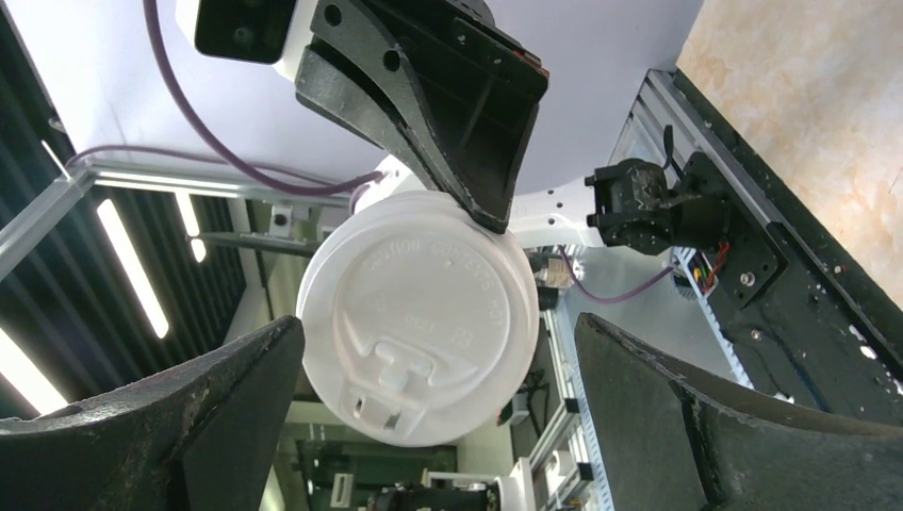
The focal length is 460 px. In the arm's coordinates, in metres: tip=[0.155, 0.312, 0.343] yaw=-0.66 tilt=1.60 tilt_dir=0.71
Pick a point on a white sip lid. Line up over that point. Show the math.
White sip lid: at (419, 308)
Spot straight below the gripper: (509, 329)
Offset right in the image ≈ -0.003 m
Offset up in the image ≈ 0.009 m
Image right, in the arm's axes = (cos(yaw), sin(yaw)) = (cos(-0.66), sin(-0.66)) = (0.790, -0.613)
Image up, in the arm's axes = (-sin(yaw), cos(yaw)) = (0.613, 0.790)
Move = offset right × image right + offset up × image up = -0.003 × (0.790, -0.613) + 0.009 × (0.613, 0.790) = (0.003, 0.009) m
Target = tip + move = (0.155, 0.312) + (0.003, 0.009) = (0.158, 0.321) m
Length of the move = √(0.003² + 0.009²) = 0.009 m
Already lined up (within 0.02 m)? 0.009 < 0.02, so yes
